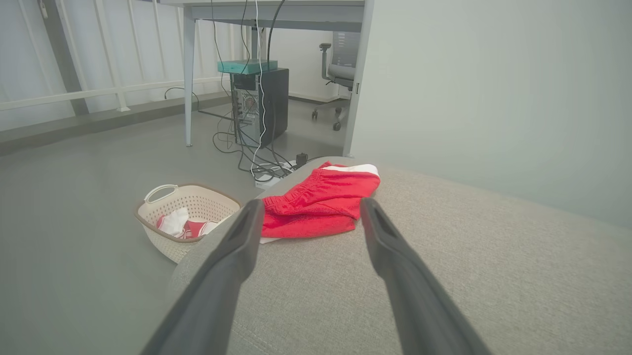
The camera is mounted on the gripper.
**Question:** From where the camera sits, does the spot at pixel x=105, y=195 lie nearer than the spot at pixel x=539, y=170? Write 1 for yes and 0 for no.
**Answer:** 0

**Question:** Calculate the distance from the spot at pixel x=305, y=122 to the spot at pixel x=190, y=169. Measure in cm. No need to be exact. Tell me briefly.
**Answer:** ~130 centimeters

**Question:** Judging from the image, how far is the spot at pixel x=105, y=195 from the spot at pixel x=123, y=113 in cm? No need to be exact. Tell me briefly.
**Answer:** About 121 centimeters.

**Question:** Report the depth value at the spot at pixel x=383, y=228. Measure in cm. No need to be exact. Tell me briefly.
**Answer:** Close to 9 centimeters.

**Question:** Guess how far the spot at pixel x=190, y=169 is from the lens. Measure in cm. No need to be exact. Tell me briefly.
**Answer:** Looks like 132 centimeters.

